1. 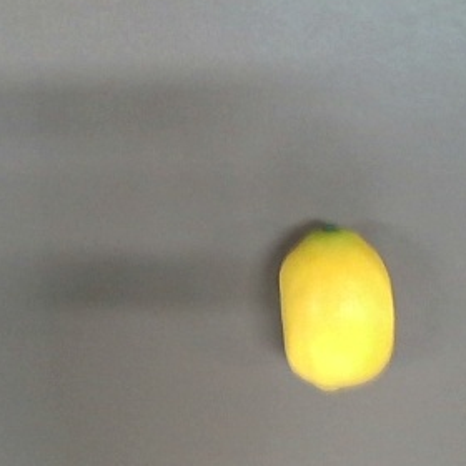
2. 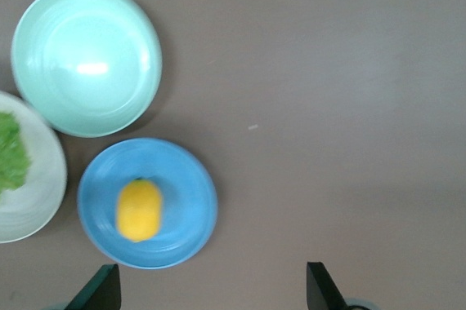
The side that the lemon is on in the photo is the left.
